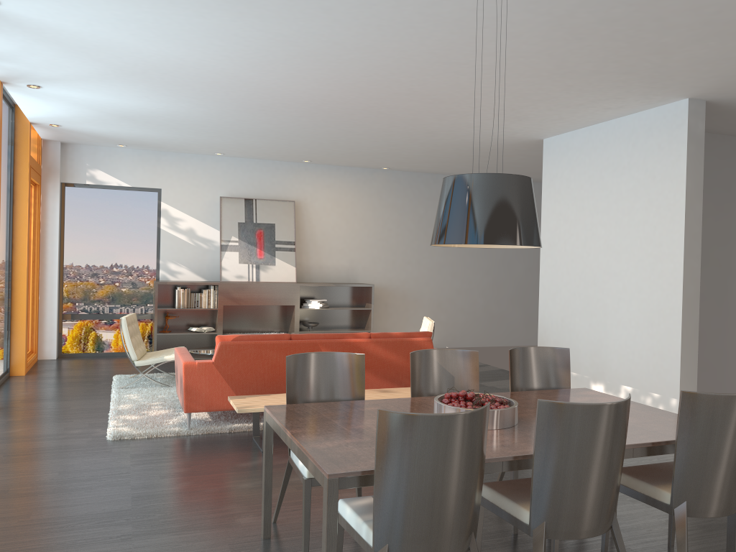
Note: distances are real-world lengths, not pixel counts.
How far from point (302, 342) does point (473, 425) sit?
3440 millimetres

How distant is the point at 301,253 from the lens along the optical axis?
419 inches

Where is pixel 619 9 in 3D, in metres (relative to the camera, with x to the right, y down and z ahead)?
(1.60, -1.65, 4.04)

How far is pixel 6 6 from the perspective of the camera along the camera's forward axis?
167 inches

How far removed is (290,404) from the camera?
3.52 m

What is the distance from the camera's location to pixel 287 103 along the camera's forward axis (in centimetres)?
663

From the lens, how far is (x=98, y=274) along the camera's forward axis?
9.60 m

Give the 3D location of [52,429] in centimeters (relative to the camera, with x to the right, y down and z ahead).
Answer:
(-272, 137, 550)

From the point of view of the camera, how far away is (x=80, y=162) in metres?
9.42

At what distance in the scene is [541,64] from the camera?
516 centimetres

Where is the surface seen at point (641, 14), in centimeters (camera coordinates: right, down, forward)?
(176, -165, 411)

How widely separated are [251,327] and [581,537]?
7.55 m

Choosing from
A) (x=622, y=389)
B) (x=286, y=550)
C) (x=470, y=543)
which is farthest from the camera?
(x=622, y=389)

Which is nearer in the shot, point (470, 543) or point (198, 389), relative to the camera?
point (470, 543)

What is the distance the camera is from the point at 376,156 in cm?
977

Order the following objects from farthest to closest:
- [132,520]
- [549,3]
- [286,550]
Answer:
[549,3] → [132,520] → [286,550]

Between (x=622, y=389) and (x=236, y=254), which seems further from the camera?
(x=236, y=254)

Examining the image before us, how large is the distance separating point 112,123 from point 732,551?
753 cm

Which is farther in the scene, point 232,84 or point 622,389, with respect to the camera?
point 622,389

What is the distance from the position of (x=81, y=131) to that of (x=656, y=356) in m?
7.48

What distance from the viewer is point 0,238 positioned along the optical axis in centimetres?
725

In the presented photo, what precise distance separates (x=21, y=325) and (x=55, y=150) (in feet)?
8.97

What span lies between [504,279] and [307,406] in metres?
9.06
